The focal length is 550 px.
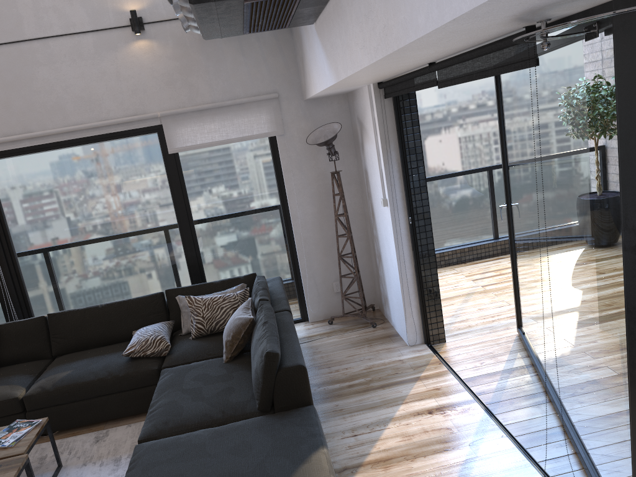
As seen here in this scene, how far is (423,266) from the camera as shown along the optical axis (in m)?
4.29

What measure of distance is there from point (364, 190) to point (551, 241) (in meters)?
2.29

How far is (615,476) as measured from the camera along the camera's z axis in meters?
2.28

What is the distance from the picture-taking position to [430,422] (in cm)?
331

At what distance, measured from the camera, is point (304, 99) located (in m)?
4.82

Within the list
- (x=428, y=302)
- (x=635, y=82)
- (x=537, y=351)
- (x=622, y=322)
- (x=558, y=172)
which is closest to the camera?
(x=635, y=82)

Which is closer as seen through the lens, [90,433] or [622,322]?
[622,322]

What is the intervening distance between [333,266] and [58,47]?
9.86 ft

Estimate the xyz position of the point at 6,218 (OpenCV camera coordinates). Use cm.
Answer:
(-273, -25, 482)

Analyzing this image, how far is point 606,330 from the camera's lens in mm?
2159

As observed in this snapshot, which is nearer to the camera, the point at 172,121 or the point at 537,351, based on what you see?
the point at 537,351

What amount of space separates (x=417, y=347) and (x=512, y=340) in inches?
28.8

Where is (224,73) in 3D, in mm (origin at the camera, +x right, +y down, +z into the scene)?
(-807, -1496, 4752)

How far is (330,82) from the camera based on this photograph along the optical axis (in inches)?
134

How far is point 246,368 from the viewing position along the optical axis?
3619 millimetres

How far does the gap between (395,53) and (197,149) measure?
3162 mm

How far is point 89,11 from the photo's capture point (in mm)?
4516

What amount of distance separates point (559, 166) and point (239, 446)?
2.03 metres

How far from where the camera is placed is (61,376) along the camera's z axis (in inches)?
157

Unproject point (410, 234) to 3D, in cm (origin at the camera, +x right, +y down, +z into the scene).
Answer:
(71, -10, 421)

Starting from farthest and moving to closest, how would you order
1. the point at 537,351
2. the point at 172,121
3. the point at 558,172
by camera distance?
the point at 172,121, the point at 537,351, the point at 558,172

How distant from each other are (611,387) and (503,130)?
226cm

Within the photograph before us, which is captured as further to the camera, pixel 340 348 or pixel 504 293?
pixel 504 293
